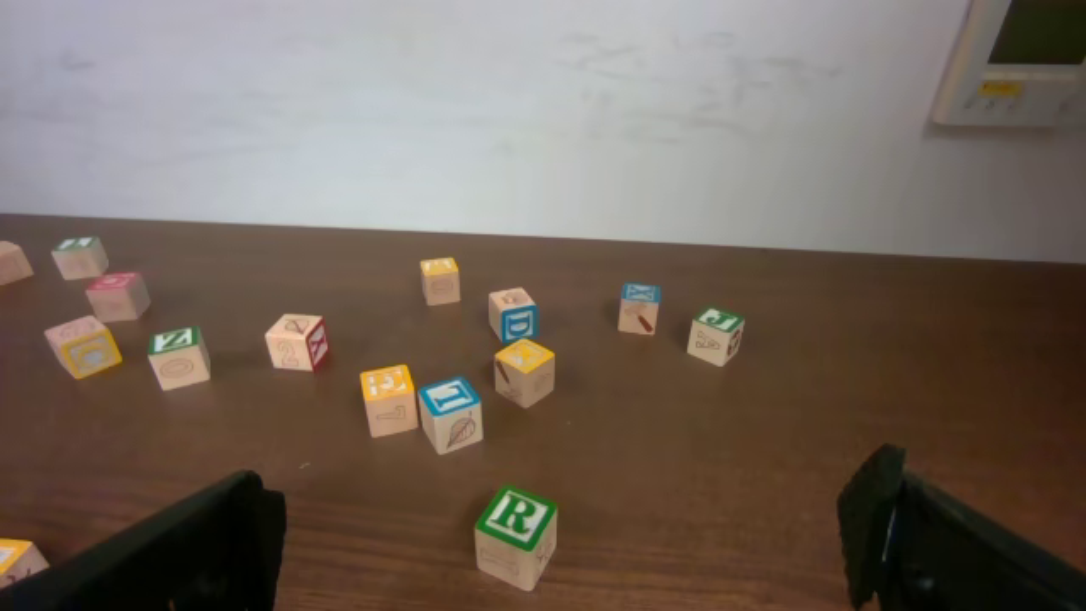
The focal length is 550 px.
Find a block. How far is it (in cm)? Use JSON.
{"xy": [518, 523], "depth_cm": 25.7}
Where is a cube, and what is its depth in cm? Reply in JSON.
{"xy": [80, 340], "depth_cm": 38.8}
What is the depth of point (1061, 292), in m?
0.535
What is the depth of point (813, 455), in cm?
34.0
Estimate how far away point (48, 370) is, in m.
0.401
